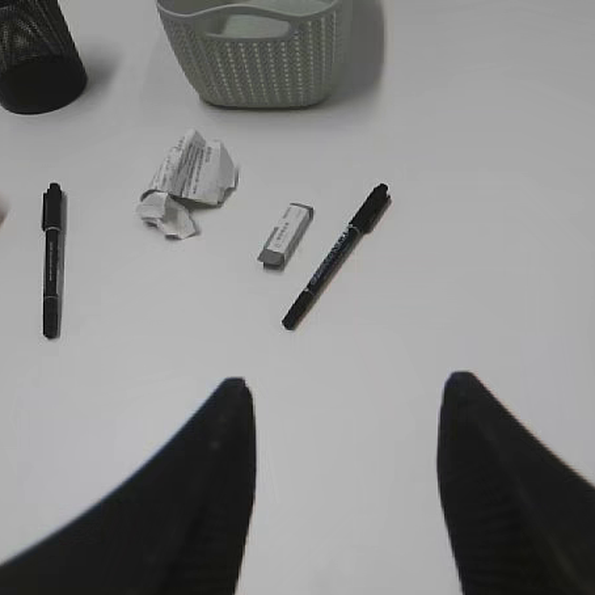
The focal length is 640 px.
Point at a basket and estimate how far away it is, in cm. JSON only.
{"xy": [254, 53], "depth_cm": 48.4}
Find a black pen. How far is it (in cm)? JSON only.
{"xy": [362, 223], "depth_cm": 44.7}
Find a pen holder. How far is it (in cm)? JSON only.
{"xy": [19, 39], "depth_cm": 50.1}
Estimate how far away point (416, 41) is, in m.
0.59
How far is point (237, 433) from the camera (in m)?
0.10
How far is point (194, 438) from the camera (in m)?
0.09
